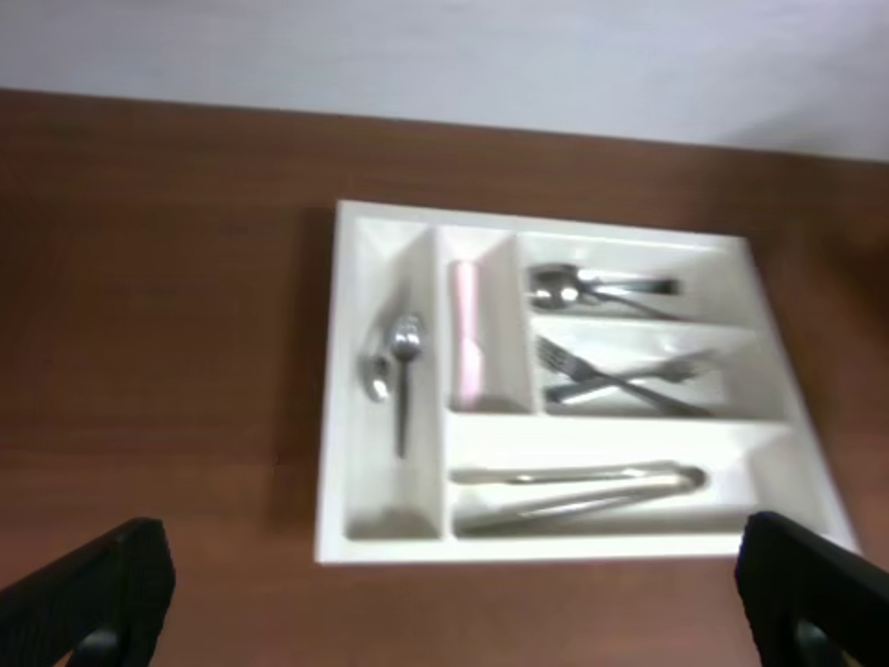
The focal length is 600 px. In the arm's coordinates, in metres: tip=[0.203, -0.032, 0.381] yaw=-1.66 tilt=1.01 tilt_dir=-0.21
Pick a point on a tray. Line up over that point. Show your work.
Tray: pixel (569, 543)
Where the gripper would land: (353, 661)
Gap right in the image ≈ 0.152 m
Gap up in the image ≈ 0.080 m
Image right, in the arm's axes = (cos(yaw), sin(yaw)) = (cos(-1.66), sin(-1.66)) = (-0.089, -0.996)
Image up, in the arm's axes = (-sin(yaw), cos(yaw)) = (0.996, -0.089)
Move = gap right · image right + gap up · image up = 0.152 · (-0.089, -0.996) + 0.080 · (0.996, -0.089) = (0.066, -0.159) m
New position = tip + move = (0.203, -0.032) + (0.066, -0.159) = (0.269, -0.191) m
Length of the move = √(0.066² + (-0.159)²) = 0.172 m
Lined up to begin with (within 0.02 m)? 0.172 ≥ 0.02, so no
